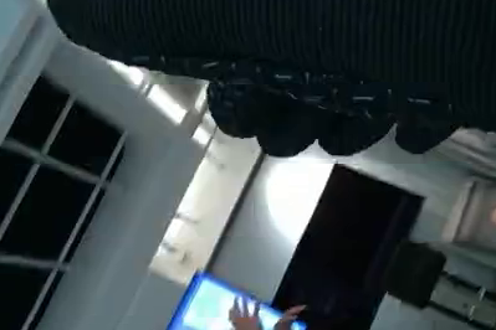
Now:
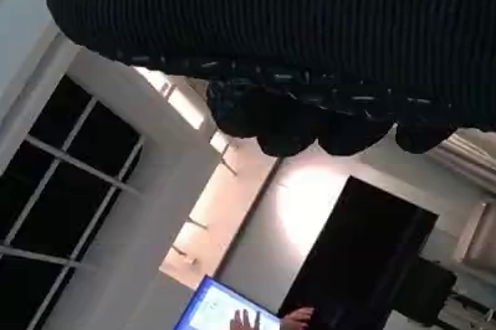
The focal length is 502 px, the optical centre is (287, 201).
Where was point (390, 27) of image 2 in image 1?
on the gripper
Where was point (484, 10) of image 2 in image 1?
on the gripper
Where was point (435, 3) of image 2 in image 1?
on the gripper
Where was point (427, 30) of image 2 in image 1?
on the gripper
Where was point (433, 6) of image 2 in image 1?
on the gripper
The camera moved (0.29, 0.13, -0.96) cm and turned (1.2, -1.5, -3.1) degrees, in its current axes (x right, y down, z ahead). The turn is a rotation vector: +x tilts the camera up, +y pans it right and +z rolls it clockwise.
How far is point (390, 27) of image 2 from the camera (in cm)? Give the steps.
In image 1: it moves with the camera, so can't triangulate
Depth ≈ 6.5 cm
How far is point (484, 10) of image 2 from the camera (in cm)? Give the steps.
In image 1: it moves with the camera, so can't triangulate
Depth ≈ 6.0 cm
